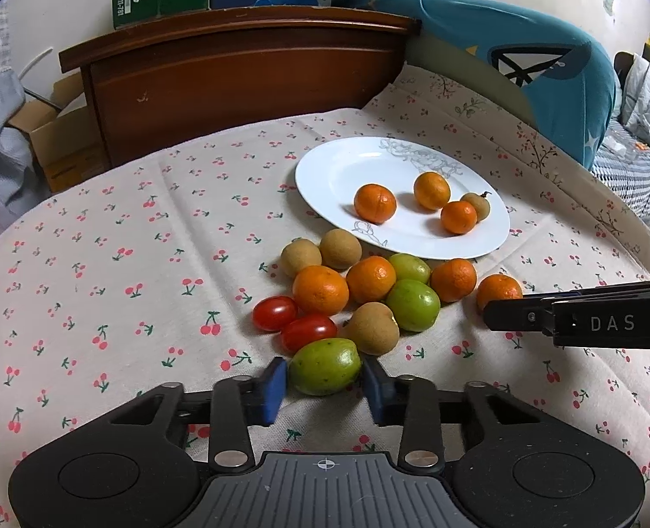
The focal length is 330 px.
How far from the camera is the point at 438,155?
349 mm

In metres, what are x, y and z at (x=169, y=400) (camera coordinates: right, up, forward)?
(-0.046, -0.039, 0.081)

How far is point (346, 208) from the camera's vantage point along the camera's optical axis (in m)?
0.260

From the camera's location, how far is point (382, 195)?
0.243m

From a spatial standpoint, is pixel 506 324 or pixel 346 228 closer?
pixel 506 324

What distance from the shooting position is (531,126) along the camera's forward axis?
11.76 inches

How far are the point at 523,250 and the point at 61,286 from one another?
390 mm

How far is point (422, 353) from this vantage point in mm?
178

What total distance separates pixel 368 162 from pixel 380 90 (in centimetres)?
21.9

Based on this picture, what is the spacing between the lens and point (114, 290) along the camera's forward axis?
0.634 ft

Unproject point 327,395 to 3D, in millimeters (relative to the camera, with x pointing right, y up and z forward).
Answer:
(1, -67, 156)

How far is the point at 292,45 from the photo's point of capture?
358 mm

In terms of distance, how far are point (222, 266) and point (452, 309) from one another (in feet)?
0.518

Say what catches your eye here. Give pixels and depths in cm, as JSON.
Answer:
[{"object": "green fruit", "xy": [325, 367], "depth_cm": 14.6}, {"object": "brown fruit", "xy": [372, 328], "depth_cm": 16.7}, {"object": "white plate", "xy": [326, 177], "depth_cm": 29.4}, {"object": "cherry-print cloth", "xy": [109, 255], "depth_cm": 21.6}]

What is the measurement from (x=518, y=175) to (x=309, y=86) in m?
0.304

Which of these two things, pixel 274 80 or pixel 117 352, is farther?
pixel 274 80

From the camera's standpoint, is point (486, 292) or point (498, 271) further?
point (498, 271)

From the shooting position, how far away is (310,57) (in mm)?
382
